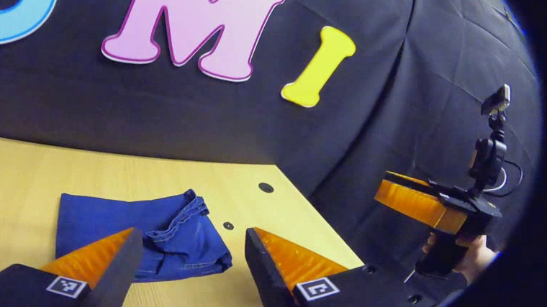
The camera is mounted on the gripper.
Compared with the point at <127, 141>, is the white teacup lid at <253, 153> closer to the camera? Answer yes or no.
no white teacup lid in this image
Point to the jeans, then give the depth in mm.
<145, 224>, 389 mm
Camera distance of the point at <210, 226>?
~468 mm
